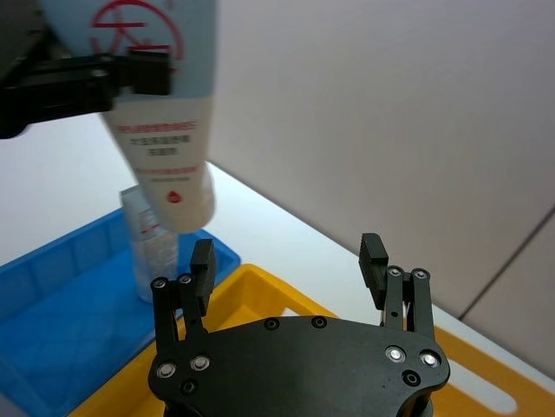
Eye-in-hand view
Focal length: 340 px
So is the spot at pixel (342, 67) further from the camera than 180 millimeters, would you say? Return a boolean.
true
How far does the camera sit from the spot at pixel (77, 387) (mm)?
339 millimeters
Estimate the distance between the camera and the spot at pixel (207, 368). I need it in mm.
104 millimeters
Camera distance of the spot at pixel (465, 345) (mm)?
329 millimeters
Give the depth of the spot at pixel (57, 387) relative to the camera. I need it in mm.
336 millimeters
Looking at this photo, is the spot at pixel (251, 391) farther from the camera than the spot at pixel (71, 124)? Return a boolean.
false
